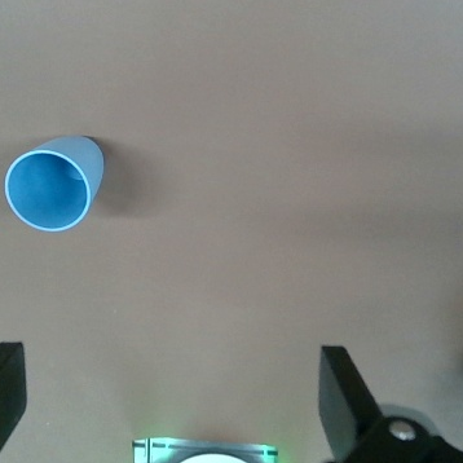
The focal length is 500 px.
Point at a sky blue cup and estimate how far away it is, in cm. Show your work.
Position in the image: (53, 183)
Edges: (12, 208), (102, 162)
Span in the image = √((102 − 12)² + (208 − 162)²) = 101 px
Actual span ≈ 9.7 cm
Distance = focal length × actual span / span in the image = 500 × 9.7 / 101 = 48.0 cm
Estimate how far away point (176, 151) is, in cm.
54.3
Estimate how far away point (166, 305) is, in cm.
60.4
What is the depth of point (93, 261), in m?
0.59
